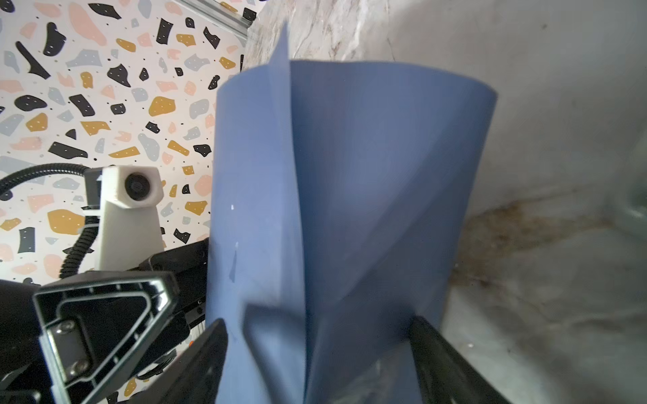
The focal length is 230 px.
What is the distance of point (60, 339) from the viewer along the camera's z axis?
0.119 m

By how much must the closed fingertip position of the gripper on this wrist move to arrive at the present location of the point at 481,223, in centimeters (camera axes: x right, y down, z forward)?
(7.9, -4.0, 1.3)

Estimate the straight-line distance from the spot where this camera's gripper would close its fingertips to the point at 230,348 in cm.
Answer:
4.7

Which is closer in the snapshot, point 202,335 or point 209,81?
point 202,335

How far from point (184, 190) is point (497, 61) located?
682 millimetres

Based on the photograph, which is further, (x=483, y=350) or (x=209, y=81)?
(x=209, y=81)

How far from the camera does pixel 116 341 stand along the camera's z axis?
130 mm

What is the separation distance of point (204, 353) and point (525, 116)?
0.507 feet

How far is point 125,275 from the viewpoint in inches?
4.78

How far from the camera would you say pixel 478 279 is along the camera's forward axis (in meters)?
0.106

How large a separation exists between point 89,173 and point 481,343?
27.3cm

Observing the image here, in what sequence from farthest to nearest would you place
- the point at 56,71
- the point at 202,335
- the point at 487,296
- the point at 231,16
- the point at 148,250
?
the point at 231,16, the point at 56,71, the point at 148,250, the point at 487,296, the point at 202,335

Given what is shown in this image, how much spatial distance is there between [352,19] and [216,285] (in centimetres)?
23.9

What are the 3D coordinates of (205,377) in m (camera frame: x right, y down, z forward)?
(-0.039, 0.057, 0.077)

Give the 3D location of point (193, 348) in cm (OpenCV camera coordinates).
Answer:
(-4.1, 4.6, 7.5)

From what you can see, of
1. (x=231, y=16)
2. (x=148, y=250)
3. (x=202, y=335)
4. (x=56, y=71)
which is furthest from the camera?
(x=231, y=16)

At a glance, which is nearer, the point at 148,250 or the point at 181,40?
the point at 148,250

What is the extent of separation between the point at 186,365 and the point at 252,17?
73.2cm

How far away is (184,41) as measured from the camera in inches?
22.22

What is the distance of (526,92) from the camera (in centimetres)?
10.0

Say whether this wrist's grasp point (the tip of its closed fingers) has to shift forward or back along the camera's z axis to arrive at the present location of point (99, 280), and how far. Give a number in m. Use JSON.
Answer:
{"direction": "forward", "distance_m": 0.026}

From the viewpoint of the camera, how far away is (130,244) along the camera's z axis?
17.4 centimetres

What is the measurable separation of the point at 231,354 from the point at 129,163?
62.7 cm

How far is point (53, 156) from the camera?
19.08 inches

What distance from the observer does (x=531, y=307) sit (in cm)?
9.0

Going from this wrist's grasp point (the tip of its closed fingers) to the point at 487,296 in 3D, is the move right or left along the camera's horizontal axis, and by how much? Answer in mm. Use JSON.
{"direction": "right", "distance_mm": 77}

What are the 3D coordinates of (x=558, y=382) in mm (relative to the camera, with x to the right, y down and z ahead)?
(87, 62, 82)
